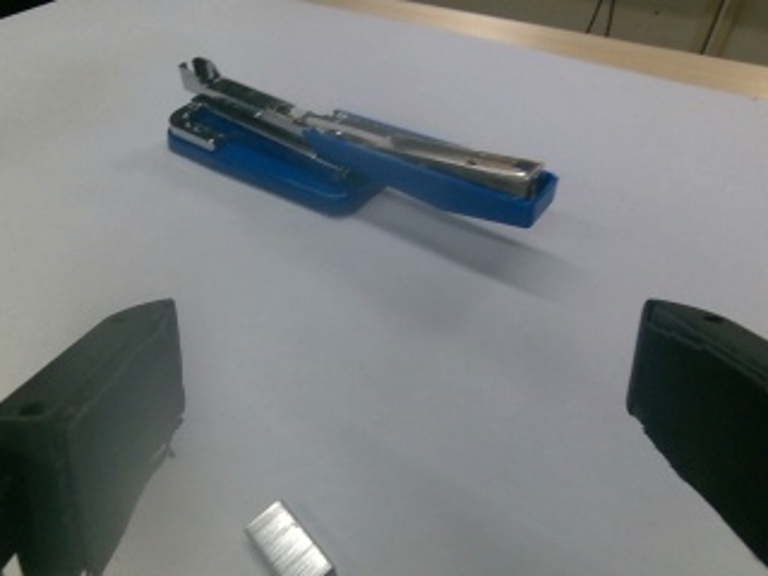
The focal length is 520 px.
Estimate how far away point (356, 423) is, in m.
0.169
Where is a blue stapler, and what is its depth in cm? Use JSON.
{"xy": [325, 159], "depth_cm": 24.4}
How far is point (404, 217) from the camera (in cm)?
24.1
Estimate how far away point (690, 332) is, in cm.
7.8
